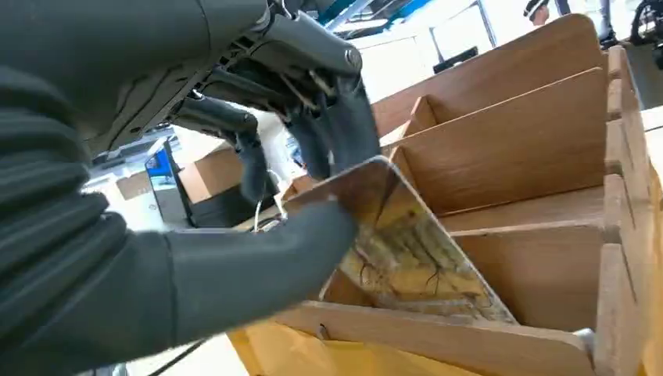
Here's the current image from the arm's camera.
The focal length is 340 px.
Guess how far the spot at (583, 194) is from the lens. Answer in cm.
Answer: 16.4 centimeters
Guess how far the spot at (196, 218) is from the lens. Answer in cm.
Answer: 119.9 centimeters
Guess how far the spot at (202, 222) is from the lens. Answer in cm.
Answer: 116.3 centimeters
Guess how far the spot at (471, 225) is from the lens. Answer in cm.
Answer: 18.9 centimeters
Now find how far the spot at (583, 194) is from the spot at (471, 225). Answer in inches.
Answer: 2.2 inches
